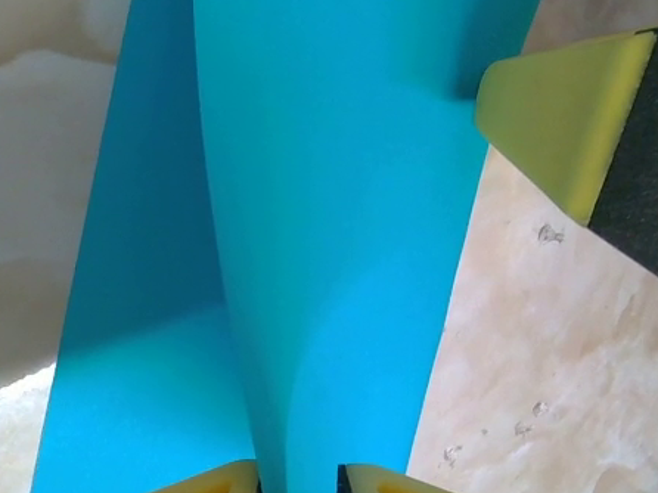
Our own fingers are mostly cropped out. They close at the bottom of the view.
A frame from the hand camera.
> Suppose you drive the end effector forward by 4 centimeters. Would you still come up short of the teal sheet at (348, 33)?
yes
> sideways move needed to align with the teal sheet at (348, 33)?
right 0.8 centimeters
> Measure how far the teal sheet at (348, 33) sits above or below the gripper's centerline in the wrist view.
up 6.5 centimeters
